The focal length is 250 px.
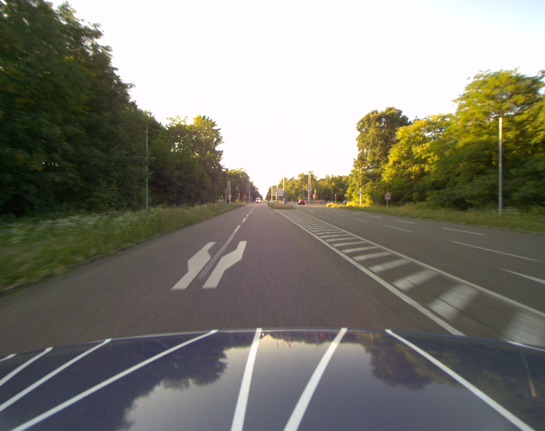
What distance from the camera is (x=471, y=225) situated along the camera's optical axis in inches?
716

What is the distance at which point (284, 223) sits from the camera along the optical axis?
54.1ft

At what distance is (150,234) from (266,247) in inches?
222

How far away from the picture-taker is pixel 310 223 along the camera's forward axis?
16430mm

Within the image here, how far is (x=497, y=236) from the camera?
12983mm

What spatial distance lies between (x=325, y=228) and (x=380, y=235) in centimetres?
307

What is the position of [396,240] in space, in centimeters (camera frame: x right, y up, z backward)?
(504, -99, -1063)

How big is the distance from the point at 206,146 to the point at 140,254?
139 ft

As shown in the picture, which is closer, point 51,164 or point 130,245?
point 130,245

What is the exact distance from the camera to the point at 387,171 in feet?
162

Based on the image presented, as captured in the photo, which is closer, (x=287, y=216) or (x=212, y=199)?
(x=287, y=216)

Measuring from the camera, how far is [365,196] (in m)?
54.3

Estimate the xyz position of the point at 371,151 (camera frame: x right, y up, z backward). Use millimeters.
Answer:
(20187, 13181, -52339)

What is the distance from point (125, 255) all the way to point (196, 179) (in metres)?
27.5

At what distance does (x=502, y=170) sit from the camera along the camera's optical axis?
26.3 meters

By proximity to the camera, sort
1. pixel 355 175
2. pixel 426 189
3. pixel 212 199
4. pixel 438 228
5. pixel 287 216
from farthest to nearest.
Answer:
pixel 355 175, pixel 212 199, pixel 426 189, pixel 287 216, pixel 438 228

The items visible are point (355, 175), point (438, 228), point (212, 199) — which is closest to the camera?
point (438, 228)

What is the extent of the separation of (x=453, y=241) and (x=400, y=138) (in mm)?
48809

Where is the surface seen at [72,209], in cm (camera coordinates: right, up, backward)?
(-1134, 33, -1360)

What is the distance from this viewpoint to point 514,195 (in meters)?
21.5

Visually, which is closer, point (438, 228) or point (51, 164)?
point (51, 164)

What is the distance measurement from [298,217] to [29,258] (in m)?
17.1

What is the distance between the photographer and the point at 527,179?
73.0 ft
